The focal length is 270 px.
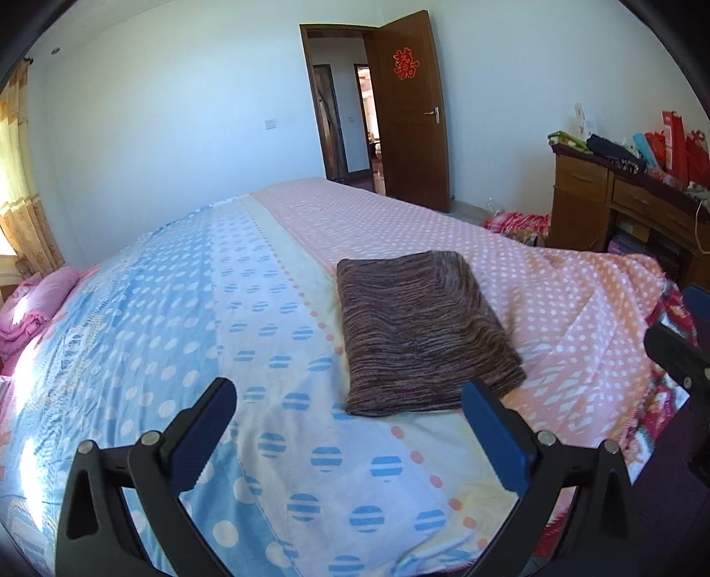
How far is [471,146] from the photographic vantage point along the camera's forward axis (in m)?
1.794

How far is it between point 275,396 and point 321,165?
248.2 cm

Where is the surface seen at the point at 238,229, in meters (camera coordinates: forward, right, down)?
(0.816, -0.356, -0.239)

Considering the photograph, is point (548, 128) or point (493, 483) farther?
point (548, 128)

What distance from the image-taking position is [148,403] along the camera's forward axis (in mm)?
291

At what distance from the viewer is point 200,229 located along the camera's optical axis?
3.098ft

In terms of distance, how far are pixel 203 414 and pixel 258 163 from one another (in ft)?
8.080

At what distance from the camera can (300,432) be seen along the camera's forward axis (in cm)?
25.2

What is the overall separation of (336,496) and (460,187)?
2494 mm

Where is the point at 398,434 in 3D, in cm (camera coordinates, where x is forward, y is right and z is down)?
(24.2, 5.1, 13.0)

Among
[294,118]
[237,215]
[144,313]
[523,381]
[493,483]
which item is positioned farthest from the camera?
[294,118]

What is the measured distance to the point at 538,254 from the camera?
1.370 ft

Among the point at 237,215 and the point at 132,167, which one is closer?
the point at 237,215

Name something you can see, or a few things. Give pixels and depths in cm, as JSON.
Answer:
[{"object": "brown wooden door", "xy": [411, 107], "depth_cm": 201.9}, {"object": "wide bed", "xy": [275, 337], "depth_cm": 37.5}, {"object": "folded brown-and-grey striped knit garment", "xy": [417, 329], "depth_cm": 31.4}]

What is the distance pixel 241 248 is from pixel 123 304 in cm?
38.4

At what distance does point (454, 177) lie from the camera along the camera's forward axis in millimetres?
2137

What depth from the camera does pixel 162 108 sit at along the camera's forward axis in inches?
55.39

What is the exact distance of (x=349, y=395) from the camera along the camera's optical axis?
258 millimetres
